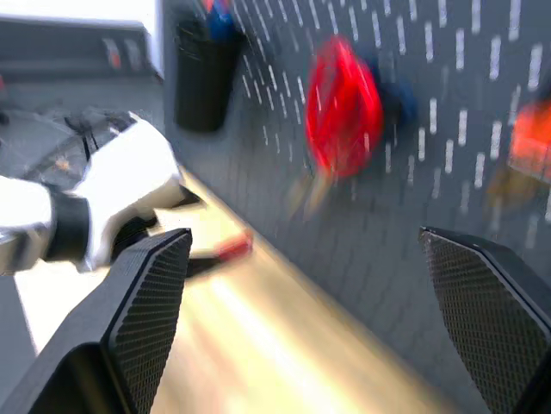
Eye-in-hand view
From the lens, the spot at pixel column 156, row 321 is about 7.5 cm away.
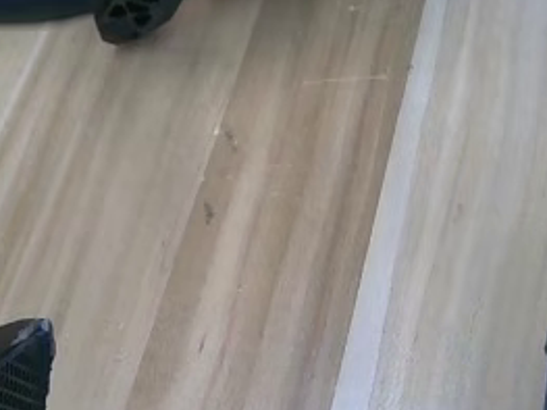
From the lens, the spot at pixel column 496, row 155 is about 24.5 cm away.
